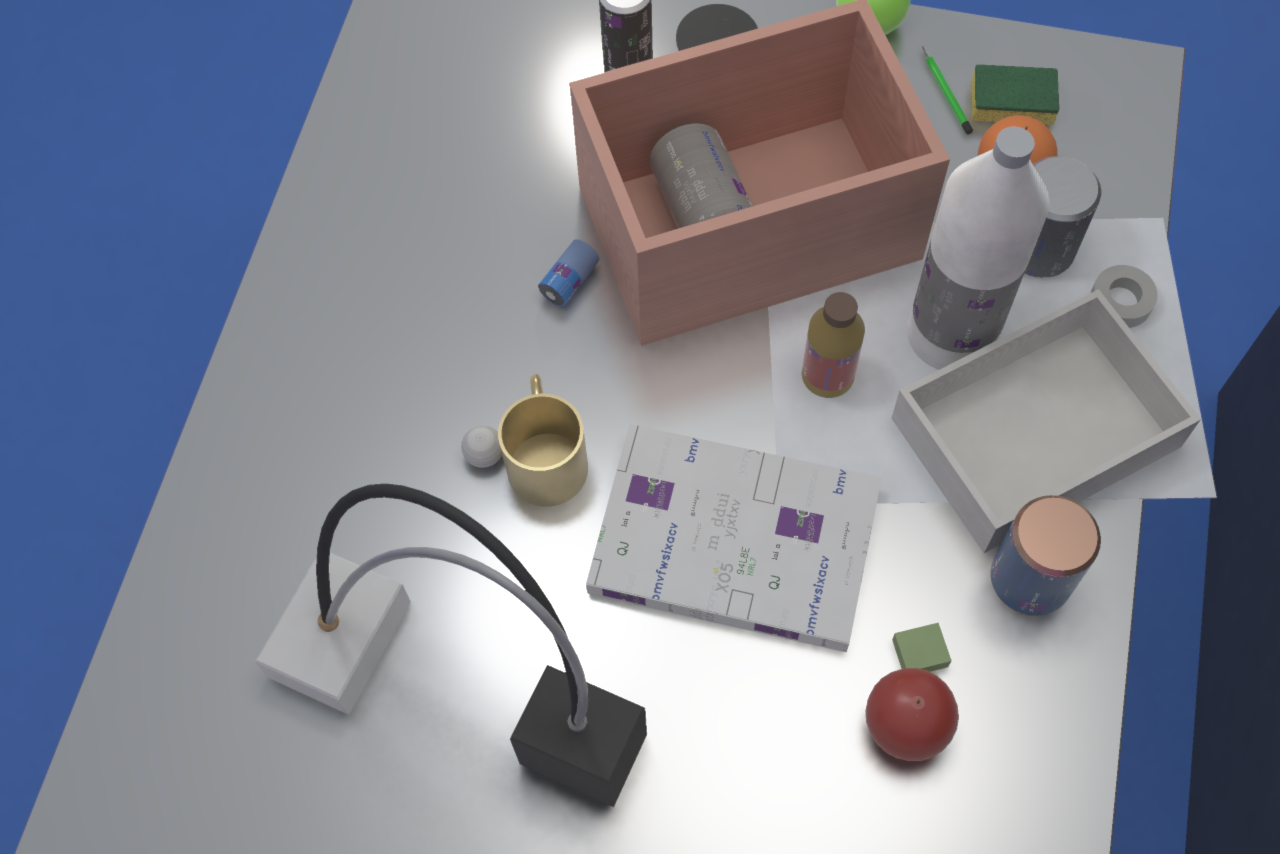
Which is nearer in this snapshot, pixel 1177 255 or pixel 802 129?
pixel 802 129

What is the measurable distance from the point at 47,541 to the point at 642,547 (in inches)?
47.34

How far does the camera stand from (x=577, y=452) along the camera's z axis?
136.2cm

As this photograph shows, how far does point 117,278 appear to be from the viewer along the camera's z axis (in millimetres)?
2406

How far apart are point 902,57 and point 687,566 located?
2.102ft

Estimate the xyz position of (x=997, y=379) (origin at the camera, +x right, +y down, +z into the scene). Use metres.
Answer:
(0.345, -0.046, 1.469)

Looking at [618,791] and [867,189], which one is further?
[867,189]

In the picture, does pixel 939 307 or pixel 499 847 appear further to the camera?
pixel 939 307

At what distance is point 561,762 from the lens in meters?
1.230

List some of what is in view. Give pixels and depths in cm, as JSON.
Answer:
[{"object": "battery", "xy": [568, 272], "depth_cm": 149.8}]

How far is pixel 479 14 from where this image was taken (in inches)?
66.30

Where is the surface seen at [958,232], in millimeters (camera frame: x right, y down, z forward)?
(269, -164, 1283)

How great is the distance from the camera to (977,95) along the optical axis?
5.210 ft

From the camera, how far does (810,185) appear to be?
1.571 m

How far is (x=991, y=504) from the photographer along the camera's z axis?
1412mm

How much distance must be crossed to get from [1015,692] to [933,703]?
114mm

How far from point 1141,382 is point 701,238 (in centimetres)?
44.4

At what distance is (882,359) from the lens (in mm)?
1484
